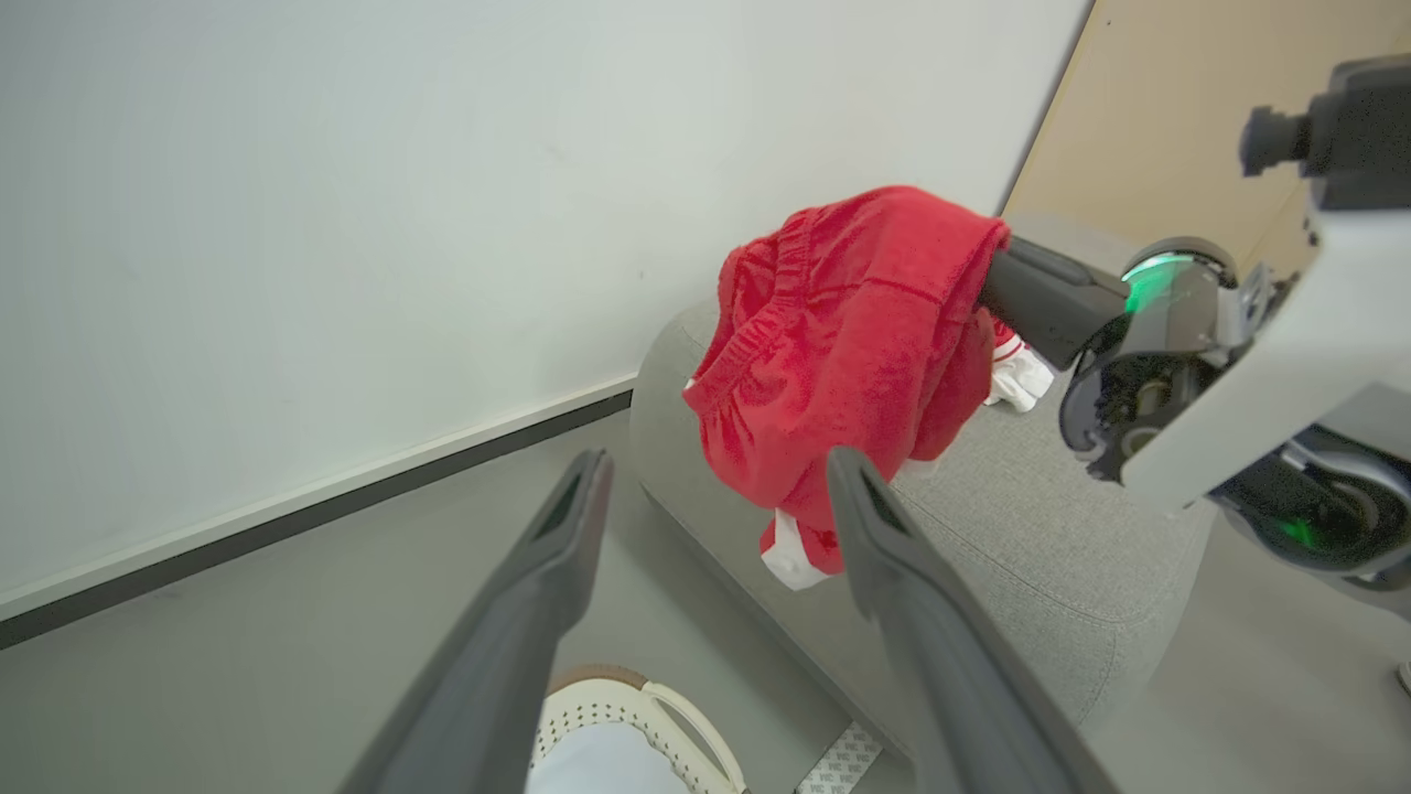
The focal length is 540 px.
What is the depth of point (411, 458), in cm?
74.4
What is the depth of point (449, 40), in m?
0.52
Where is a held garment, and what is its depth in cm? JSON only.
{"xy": [848, 342], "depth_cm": 20.4}
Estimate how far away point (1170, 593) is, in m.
0.41
